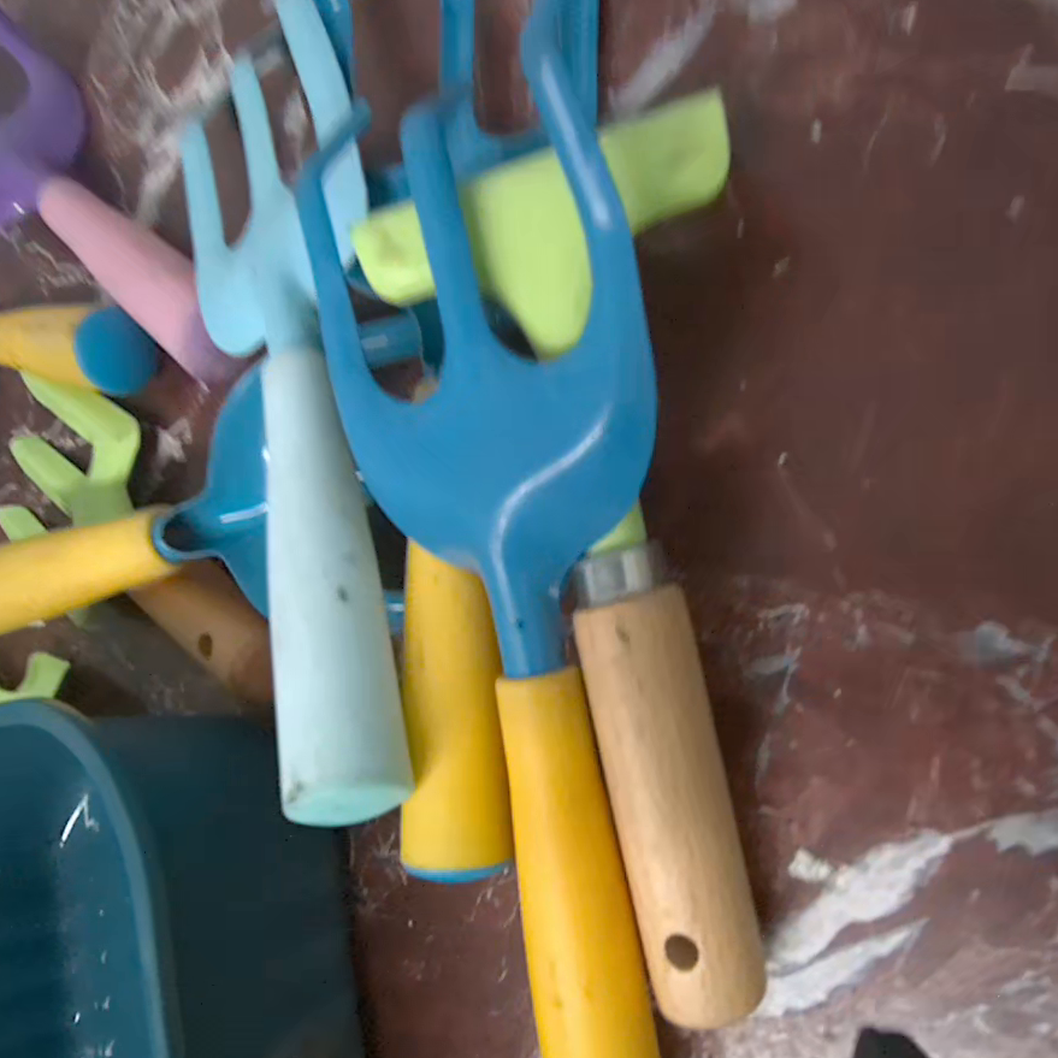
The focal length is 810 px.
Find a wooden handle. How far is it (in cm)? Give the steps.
Position in the image: (638, 644)
Opposite edges: (616, 822), (729, 797)
Apparent size = √((729 − 616)² + (822 − 797)²) = 116 px
Physical size ≈ 2.2 cm
Depth = focal length × physical size / apparent size = 810 × 2.2 / 116 = 15.4 cm
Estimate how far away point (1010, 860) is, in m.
0.149
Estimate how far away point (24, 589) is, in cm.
23.5
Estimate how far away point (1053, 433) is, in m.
0.145
